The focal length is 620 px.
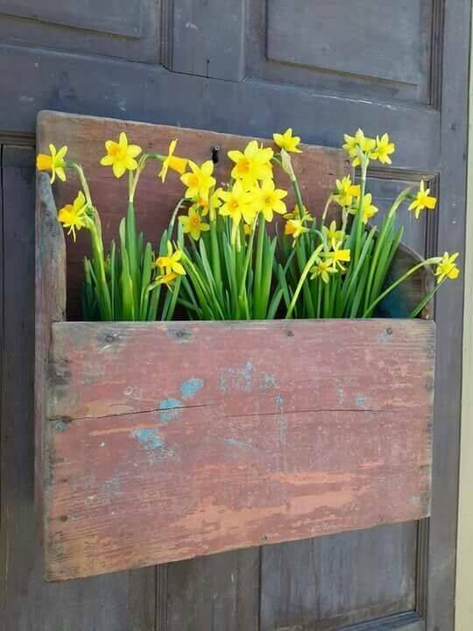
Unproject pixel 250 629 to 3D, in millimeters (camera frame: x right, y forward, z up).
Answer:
(25, 1073, -543)

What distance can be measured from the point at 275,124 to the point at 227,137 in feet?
0.39

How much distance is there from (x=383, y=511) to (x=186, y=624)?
407mm

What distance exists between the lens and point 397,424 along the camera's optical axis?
0.85m

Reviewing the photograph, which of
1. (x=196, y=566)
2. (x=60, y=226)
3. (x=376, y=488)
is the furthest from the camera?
(x=196, y=566)

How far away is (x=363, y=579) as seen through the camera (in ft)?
3.80

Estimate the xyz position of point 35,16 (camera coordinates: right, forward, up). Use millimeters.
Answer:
(-285, 881, 424)

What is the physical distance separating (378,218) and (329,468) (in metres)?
0.50

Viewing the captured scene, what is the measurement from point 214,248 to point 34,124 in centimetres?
32

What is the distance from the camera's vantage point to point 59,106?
0.90 m

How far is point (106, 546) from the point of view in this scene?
28.3 inches

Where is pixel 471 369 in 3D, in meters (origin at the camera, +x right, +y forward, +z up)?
(0.47, 1.25, -0.11)

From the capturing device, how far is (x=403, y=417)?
33.7 inches

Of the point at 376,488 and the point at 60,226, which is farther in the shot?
the point at 376,488

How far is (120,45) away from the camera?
94 cm

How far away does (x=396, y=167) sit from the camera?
1136 millimetres

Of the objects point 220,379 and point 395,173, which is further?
point 395,173

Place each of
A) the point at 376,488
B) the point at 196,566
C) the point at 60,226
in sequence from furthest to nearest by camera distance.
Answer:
1. the point at 196,566
2. the point at 376,488
3. the point at 60,226

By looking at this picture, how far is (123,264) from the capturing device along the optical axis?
75cm

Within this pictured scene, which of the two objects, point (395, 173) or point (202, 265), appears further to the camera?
point (395, 173)

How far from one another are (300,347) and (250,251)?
0.46 feet

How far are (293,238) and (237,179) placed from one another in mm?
180

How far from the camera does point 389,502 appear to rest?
2.82 feet
